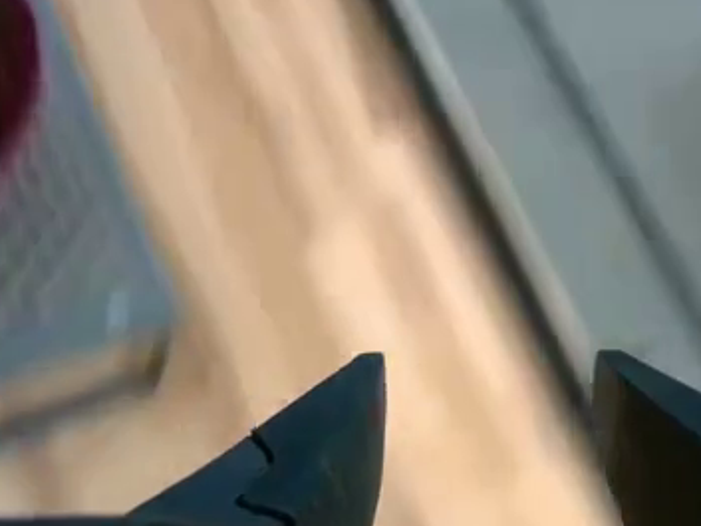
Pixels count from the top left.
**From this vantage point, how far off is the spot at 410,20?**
558mm

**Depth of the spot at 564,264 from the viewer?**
1648mm

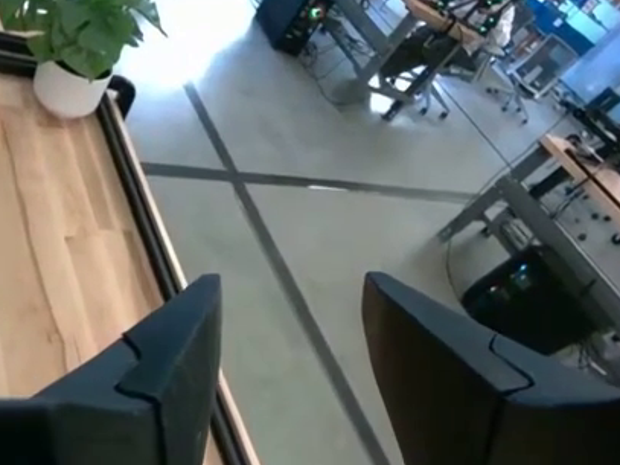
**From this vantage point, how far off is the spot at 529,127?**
5537mm

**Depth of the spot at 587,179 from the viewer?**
2706mm

